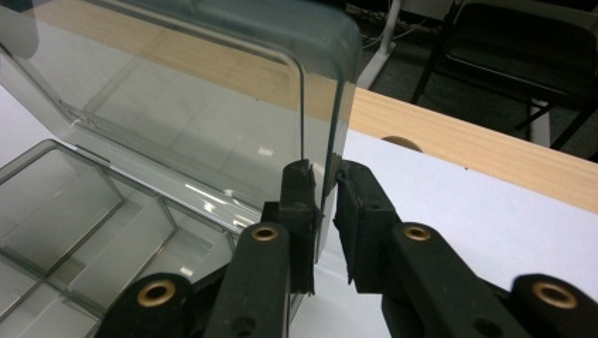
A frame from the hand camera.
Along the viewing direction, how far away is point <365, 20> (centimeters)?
182.7
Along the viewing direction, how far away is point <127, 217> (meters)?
0.216
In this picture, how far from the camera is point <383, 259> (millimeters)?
75
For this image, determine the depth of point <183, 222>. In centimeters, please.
20.0
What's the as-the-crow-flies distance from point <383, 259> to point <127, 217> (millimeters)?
200
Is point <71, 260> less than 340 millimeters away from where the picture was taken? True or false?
True.
